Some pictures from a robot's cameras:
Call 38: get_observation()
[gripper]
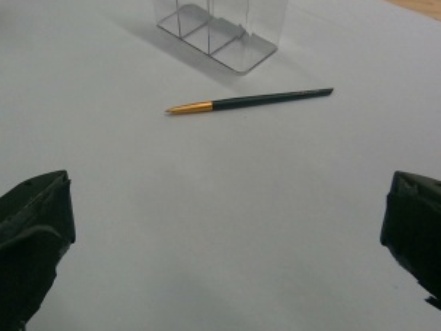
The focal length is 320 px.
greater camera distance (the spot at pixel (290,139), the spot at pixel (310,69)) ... The spot at pixel (310,69)
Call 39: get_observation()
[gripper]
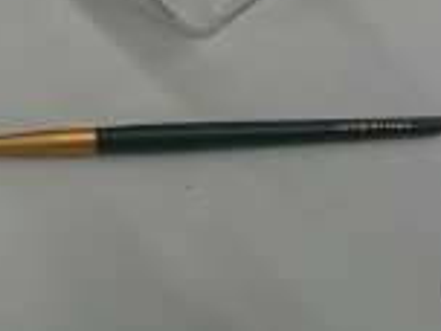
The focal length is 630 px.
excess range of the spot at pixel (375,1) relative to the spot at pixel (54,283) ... 2 inches
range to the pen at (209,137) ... 7 inches
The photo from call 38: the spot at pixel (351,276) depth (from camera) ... 8 inches
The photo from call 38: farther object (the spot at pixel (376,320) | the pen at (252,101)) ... The pen at (252,101)
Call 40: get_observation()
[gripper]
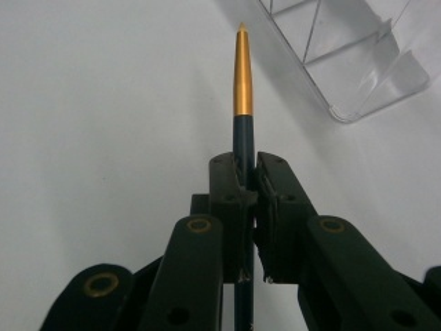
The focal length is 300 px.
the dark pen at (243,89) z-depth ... 4 inches
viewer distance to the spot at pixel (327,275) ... 2 inches
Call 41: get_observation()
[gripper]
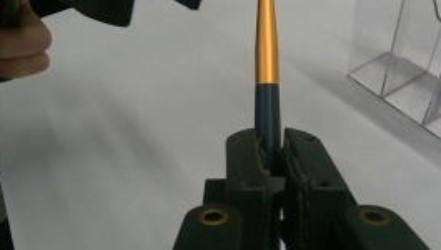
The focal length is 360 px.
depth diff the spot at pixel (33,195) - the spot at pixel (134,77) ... -3 inches
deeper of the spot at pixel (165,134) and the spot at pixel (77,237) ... The spot at pixel (165,134)
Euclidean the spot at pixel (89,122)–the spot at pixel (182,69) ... 4 inches
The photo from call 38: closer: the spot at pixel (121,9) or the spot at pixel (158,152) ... The spot at pixel (158,152)
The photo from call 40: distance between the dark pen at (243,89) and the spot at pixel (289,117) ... 3 inches
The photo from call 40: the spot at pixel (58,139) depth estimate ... 7 inches
